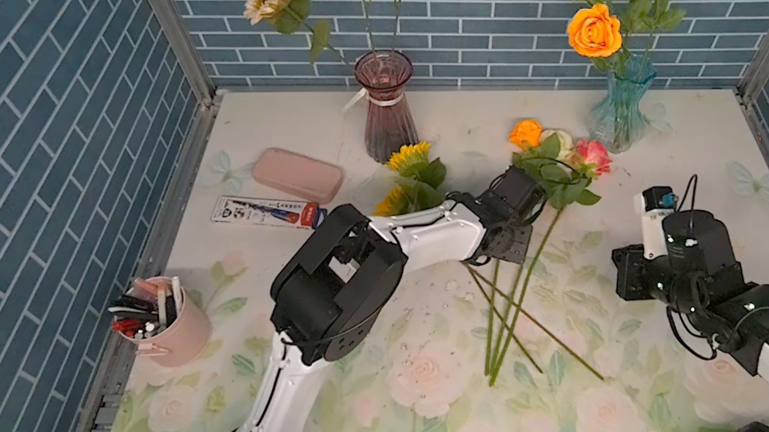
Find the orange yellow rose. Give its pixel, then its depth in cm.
(593, 31), 82.7 cm
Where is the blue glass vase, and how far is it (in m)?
(618, 120), 1.083 m
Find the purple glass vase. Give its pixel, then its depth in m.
(386, 73), 1.011 m
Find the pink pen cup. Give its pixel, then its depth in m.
(171, 324), 0.790 m
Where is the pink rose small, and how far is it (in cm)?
(592, 159), 106.7 cm
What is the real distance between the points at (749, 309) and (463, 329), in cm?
44.8
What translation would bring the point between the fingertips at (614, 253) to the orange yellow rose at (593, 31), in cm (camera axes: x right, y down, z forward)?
-3.5, -32.4, -1.2
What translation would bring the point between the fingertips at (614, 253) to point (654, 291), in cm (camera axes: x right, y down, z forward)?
1.3, 2.1, -13.0
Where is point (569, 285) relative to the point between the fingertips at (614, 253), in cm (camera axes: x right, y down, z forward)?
-4.4, 7.5, 11.2
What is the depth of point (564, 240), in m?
1.00
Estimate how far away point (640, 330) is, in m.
0.90
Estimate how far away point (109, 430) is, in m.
0.81
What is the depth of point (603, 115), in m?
1.08
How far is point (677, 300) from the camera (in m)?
0.67
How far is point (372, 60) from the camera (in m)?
0.99
